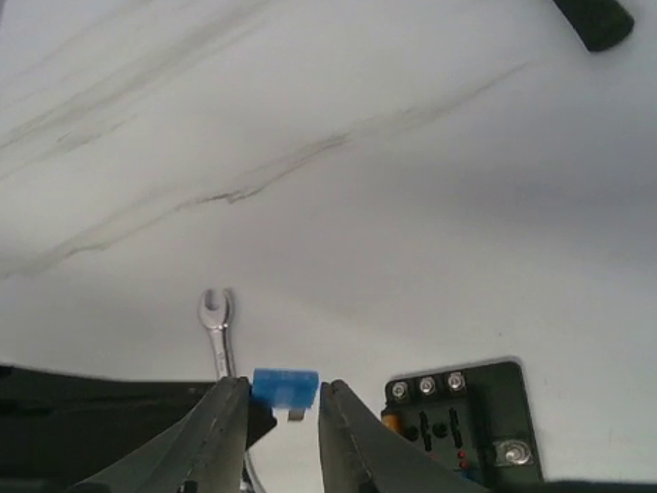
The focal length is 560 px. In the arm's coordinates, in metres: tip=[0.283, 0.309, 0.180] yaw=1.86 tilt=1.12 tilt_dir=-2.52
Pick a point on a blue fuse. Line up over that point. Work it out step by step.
Blue fuse: at (286, 389)
Where the gripper would land: (450, 395)
Gap right in the picture ≈ -0.004 m
Gap up in the picture ≈ 0.001 m
Picture right, in the arm's axes = (cos(yaw), sin(yaw)) = (cos(1.86), sin(1.86)) = (-0.285, 0.958)
Picture up, in the arm's axes = (-sin(yaw), cos(yaw)) = (-0.958, -0.285)
Move = gap right × picture right + gap up × picture up = -0.004 × (-0.285, 0.958) + 0.001 × (-0.958, -0.285) = (0.000, -0.004) m
New position = tip + move = (0.283, 0.309) + (0.000, -0.004) = (0.283, 0.305) m
Length of the move = √(0.000² + (-0.004)²) = 0.004 m
Lined up already (within 0.02 m)? 0.004 < 0.02, so yes
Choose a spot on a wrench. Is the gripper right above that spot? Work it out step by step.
Wrench: at (218, 306)
Where the gripper would land: (450, 395)
Gap right in the picture ≈ -0.160 m
Gap up in the picture ≈ 0.061 m
Picture right, in the arm's axes = (cos(yaw), sin(yaw)) = (cos(1.86), sin(1.86)) = (-0.285, 0.958)
Picture up, in the arm's axes = (-sin(yaw), cos(yaw)) = (-0.958, -0.285)
Move = gap right × picture right + gap up × picture up = -0.160 × (-0.285, 0.958) + 0.061 × (-0.958, -0.285) = (-0.013, -0.171) m
New position = tip + move = (0.283, 0.309) + (-0.013, -0.171) = (0.270, 0.138) m
Length of the move = √((-0.013)² + (-0.171)²) = 0.171 m
Lined up (within 0.02 m)? 0.171 ≥ 0.02, so no
